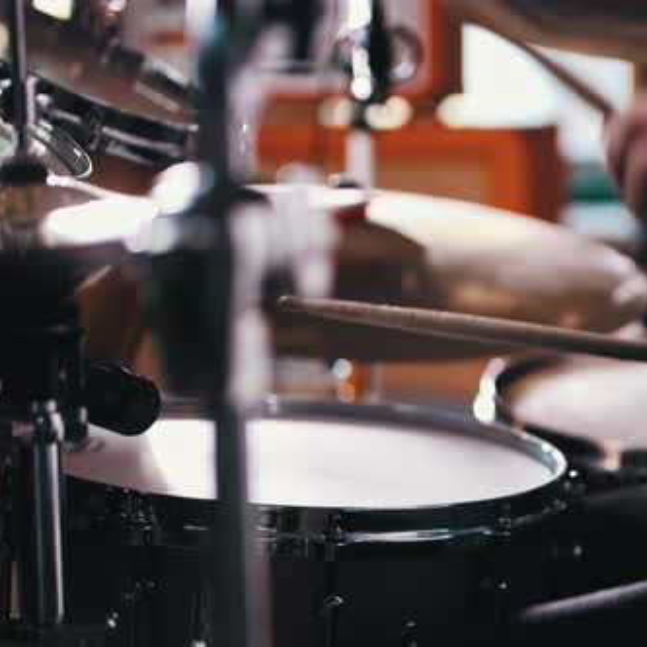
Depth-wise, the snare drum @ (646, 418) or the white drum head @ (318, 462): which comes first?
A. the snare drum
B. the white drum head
B

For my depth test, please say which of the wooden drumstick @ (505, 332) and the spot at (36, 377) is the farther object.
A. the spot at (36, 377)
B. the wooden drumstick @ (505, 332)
B

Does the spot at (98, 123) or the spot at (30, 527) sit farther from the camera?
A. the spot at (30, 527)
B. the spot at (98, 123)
B

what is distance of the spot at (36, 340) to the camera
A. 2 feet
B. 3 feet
B

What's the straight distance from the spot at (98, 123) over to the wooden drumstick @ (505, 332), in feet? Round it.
1 foot.

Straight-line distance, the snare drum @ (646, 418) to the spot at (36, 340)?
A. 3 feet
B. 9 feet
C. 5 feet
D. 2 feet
A

